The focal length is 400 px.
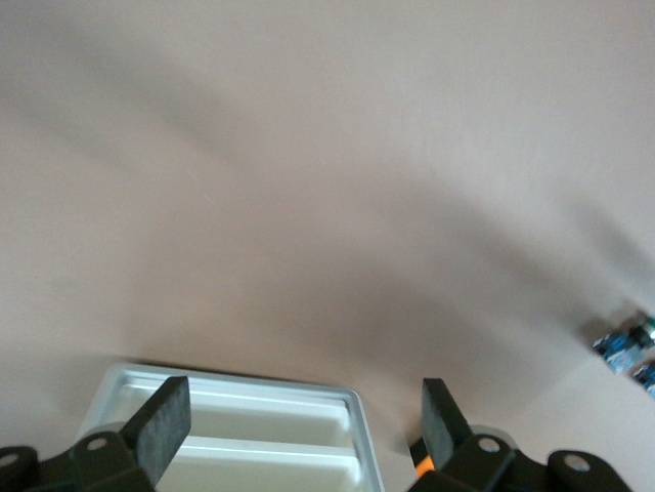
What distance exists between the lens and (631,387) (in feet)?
1.845

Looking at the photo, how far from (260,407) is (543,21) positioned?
48.0cm

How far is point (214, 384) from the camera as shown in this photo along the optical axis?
454 mm

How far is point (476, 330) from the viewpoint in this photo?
0.481 m

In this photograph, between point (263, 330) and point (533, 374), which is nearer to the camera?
point (263, 330)

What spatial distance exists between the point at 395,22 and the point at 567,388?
0.524 metres

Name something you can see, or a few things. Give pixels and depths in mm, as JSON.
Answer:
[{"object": "cabinet", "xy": [235, 429], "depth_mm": 456}]

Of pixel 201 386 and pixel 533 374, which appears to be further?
pixel 533 374

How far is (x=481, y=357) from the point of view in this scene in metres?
0.504

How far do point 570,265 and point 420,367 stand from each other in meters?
0.213

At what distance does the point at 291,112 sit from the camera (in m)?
0.341

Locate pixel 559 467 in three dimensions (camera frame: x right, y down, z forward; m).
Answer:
(0.055, 0.053, 0.095)

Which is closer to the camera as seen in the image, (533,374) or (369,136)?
(369,136)

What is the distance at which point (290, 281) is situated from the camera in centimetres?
42.1

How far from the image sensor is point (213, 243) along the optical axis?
39.2cm

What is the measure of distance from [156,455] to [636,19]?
0.456 meters

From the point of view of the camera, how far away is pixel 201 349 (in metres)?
0.452

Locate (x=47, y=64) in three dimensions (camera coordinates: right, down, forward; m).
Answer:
(-0.221, -0.145, 0.307)
